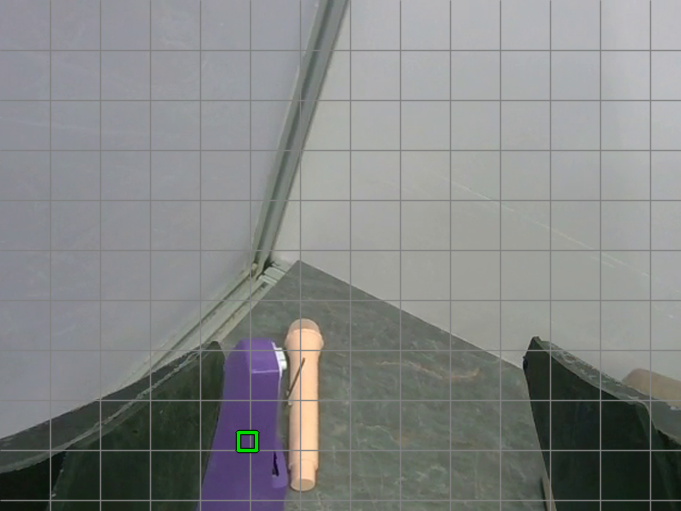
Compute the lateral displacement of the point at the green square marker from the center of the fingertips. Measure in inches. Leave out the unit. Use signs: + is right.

-4.2

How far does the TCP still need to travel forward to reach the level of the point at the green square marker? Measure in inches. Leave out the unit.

3.7

